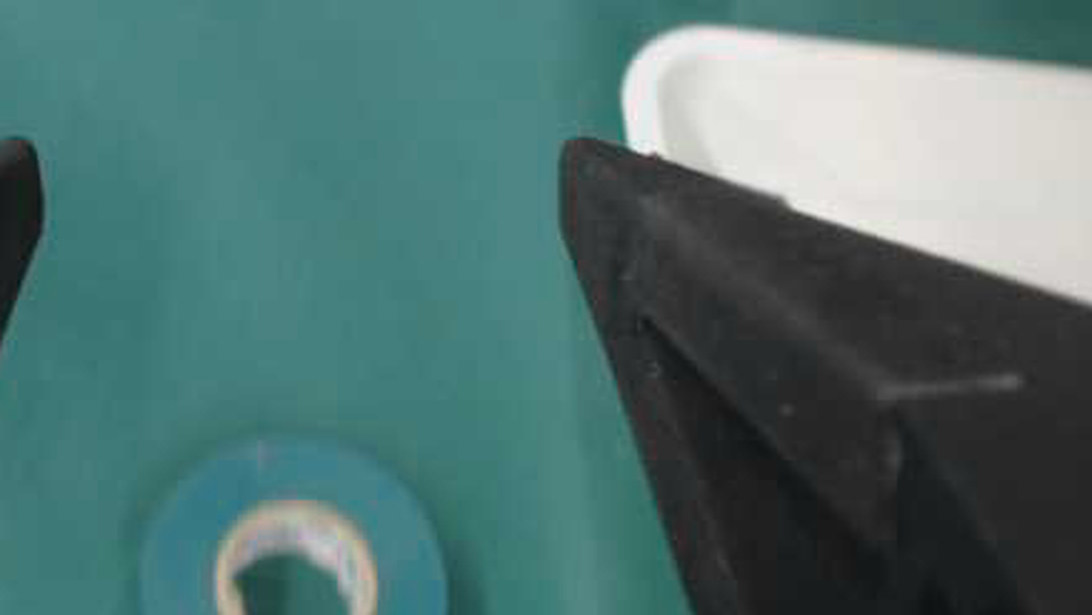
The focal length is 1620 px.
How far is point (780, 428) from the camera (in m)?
0.103
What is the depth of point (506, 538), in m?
0.396
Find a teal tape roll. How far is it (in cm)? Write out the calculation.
Pixel: (306, 498)
Opposite edges: (146, 543), (436, 543)
Apparent span = 436 - 146 = 290 px
Actual span: about 6.9 cm
Depth = focal length * actual span / apparent span = 1620 * 6.9 / 290 = 38.5 cm
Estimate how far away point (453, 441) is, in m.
0.411
